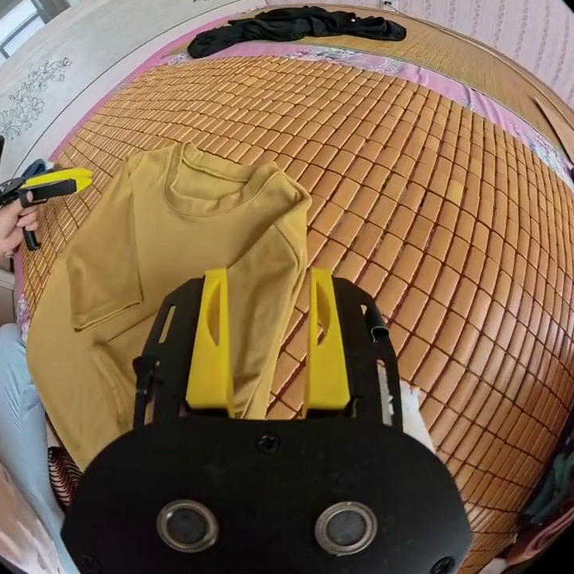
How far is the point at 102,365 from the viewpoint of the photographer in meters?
0.200

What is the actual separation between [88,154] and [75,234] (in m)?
0.291

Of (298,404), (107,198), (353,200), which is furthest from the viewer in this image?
(107,198)

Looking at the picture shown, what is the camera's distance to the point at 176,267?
0.223 metres

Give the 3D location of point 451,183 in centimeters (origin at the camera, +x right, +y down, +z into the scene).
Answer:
(19.5, -11.5, 20.2)

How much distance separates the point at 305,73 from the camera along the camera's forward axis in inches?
11.68

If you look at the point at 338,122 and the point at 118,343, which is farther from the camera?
the point at 338,122

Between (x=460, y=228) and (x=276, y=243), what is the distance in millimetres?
196

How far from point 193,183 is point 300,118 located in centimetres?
17.6

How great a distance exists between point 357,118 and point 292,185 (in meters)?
0.158

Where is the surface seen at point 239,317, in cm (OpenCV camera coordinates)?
(-4.4, 2.9, 20.2)

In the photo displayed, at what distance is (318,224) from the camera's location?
0.213m

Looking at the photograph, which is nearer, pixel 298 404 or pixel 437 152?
pixel 298 404

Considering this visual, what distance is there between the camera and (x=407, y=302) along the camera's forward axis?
18.2 cm

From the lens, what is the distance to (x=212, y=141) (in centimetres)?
27.0

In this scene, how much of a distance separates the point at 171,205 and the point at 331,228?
0.660 feet

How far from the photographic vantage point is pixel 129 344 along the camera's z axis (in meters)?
0.204

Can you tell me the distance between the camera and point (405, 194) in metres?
0.207

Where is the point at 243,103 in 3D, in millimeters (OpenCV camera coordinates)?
(-69, -306, 290)

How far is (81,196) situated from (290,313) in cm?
46.8

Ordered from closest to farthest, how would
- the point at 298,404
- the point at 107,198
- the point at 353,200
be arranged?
the point at 298,404 < the point at 353,200 < the point at 107,198

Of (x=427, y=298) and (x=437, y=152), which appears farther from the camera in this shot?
(x=437, y=152)

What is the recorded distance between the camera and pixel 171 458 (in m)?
0.040
